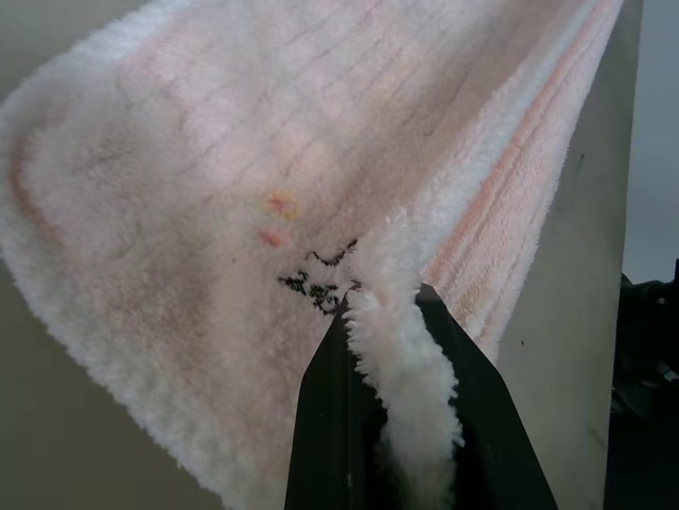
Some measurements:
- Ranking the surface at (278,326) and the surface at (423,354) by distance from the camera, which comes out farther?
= surface at (278,326)
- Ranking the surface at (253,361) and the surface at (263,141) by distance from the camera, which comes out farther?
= surface at (263,141)
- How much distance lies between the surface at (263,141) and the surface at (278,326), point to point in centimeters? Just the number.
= 5.9
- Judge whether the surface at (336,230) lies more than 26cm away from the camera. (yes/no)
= No
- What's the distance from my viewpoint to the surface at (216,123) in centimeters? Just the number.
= 12.1
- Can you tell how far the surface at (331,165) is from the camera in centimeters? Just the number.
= 13.4
